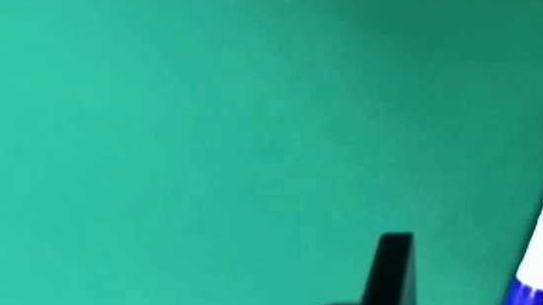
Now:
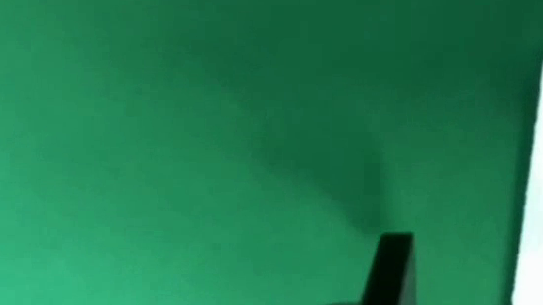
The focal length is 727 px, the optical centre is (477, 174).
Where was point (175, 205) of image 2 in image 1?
[362, 113]
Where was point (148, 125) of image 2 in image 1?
[363, 64]
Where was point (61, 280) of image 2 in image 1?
[285, 140]
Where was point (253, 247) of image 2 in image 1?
[397, 149]
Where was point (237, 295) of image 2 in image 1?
[378, 176]
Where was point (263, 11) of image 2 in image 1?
[444, 18]
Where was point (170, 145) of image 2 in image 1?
[371, 78]
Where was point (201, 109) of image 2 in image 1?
[394, 62]
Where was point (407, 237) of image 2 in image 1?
on the gripper
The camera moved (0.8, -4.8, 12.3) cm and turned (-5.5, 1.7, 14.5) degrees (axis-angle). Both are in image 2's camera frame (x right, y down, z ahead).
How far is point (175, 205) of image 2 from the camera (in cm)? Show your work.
Match in image 1: (362, 113)
Lens distortion: small
With the camera's turn undone = (362, 113) rotated by (5.5, -1.7, -14.5) degrees = (318, 76)
Parallax in x = 318 - 175 = 143 px
Pixels from centre = 318 - 477 = -159 px
Depth = (focal length * move right - pixels from centre * move ahead) / parallax = (727 * 0.8 - (-159) * 12.3) / 143 = (581.6 - (-1955.7)) / 143 = 2537.3 / 143 = 17.7 cm
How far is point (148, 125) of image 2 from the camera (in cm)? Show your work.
Match in image 1: (363, 64)
Lens distortion: small
With the camera's turn undone = (363, 64) rotated by (5.5, -1.7, -14.5) degrees = (305, 27)
Parallax in x = 305 - 148 = 157 px
Pixels from centre = 305 - 477 = -172 px
Depth = (focal length * move right - pixels from centre * move ahead) / parallax = (727 * 0.8 - (-172) * 12.3) / 157 = (581.6 - (-2115.6)) / 157 = 2697.2 / 157 = 17.2 cm
